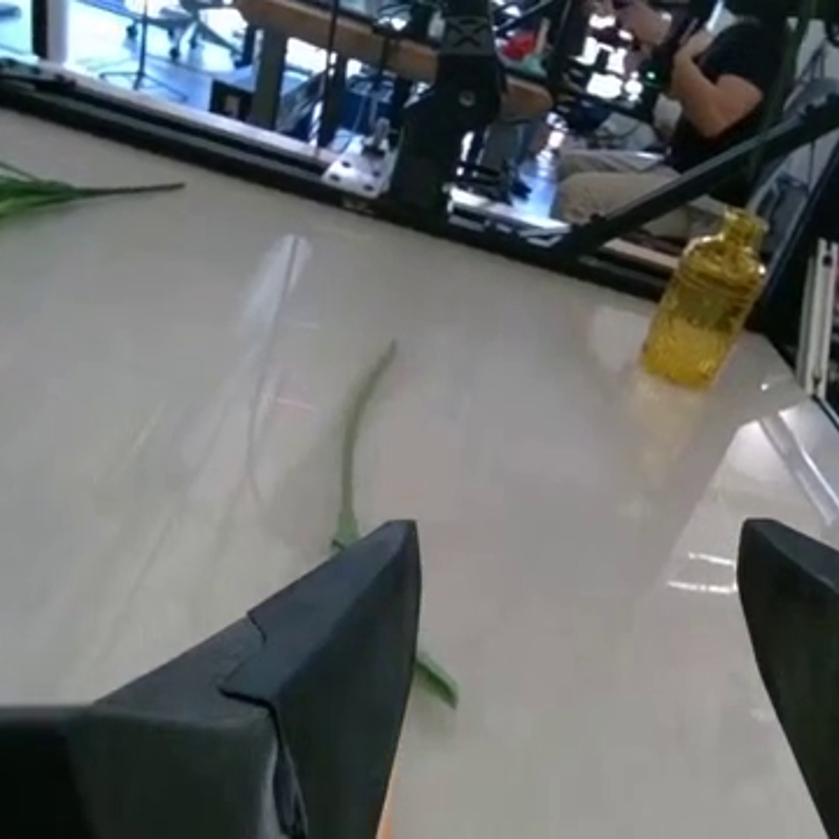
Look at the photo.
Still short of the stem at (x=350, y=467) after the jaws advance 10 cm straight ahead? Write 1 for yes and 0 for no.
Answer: 1
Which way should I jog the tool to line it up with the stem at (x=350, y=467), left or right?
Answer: left
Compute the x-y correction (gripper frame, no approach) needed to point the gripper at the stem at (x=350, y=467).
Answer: left 9.1 cm / down 9.1 cm
